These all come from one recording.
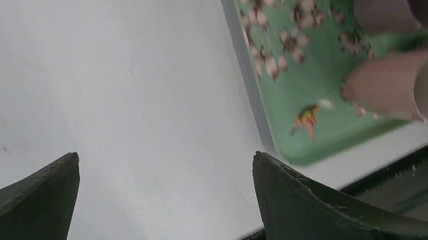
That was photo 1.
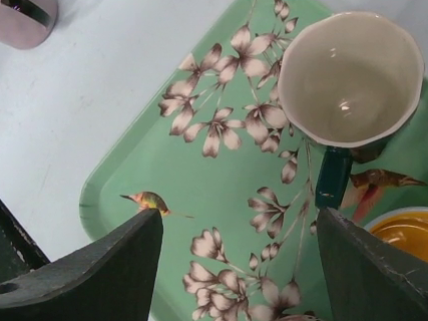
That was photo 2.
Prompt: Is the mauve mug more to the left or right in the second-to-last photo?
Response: right

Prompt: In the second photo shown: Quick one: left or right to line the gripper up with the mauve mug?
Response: left

